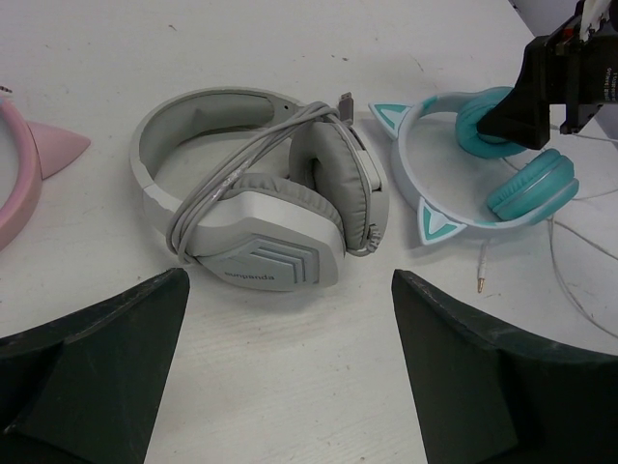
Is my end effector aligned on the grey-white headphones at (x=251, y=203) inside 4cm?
No
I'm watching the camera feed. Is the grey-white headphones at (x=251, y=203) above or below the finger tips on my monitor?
Above
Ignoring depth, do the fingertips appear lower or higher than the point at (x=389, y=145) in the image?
Lower
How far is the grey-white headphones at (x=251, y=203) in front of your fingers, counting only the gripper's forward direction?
Approx. 3.5in
